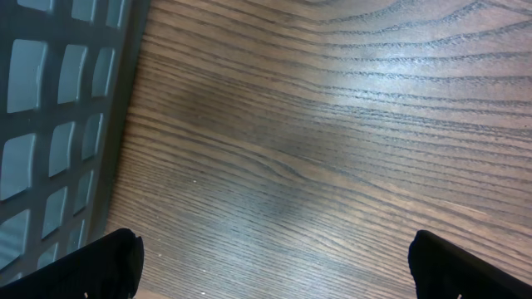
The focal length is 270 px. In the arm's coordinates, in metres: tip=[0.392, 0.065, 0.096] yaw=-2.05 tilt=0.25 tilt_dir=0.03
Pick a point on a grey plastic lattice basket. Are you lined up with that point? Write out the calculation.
Grey plastic lattice basket: at (50, 124)
Going straight down, the gripper lands at: (283, 163)
Gap right in the image: about -0.093 m
Gap up in the image: about 0.037 m
Image right, in the arm's axes = (cos(yaw), sin(yaw)) = (cos(-2.05), sin(-2.05)) = (-0.461, -0.887)
Image up, in the arm's axes = (-sin(yaw), cos(yaw)) = (0.887, -0.461)
Move = gap right * image right + gap up * image up = -0.093 * (-0.461, -0.887) + 0.037 * (0.887, -0.461) = (0.076, 0.065) m
Goal = tip + move = (0.392, 0.065) + (0.076, 0.065) = (0.468, 0.130) m
Distance to move = sqrt(0.076^2 + 0.065^2) = 0.100 m
Lined up (within 0.02 m)? 0.100 >= 0.02, so no
